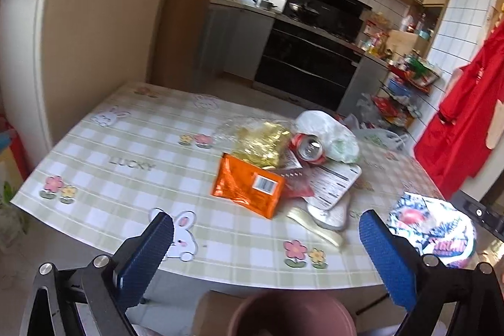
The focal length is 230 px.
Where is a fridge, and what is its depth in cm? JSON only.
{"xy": [109, 14], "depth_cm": 43.1}
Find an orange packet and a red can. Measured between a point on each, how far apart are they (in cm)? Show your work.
Orange packet: at (252, 187), depth ≈ 40.0 cm
Red can: at (306, 146), depth ≈ 46.1 cm
Difference in the image plane ≈ 12.8 cm
Depth difference = 46.1 - 40.0 = 6.1 cm
Total distance = √(difference in the image plane² + depth difference²) = √(12.8² + 6.1²) = 14.2 cm
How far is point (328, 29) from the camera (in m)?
2.221
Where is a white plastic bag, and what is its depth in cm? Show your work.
Location: (340, 145)
Opposite edges: (302, 112), (357, 159)
Apparent size = √((357 - 302)² + (159 - 112)²) = 72 px
Physical size ≈ 16.5 cm
Depth = focal length × physical size / apparent size = 230 × 16.5 / 72 = 52.7 cm
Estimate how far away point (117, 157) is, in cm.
37.9
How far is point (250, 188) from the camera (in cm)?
39.9
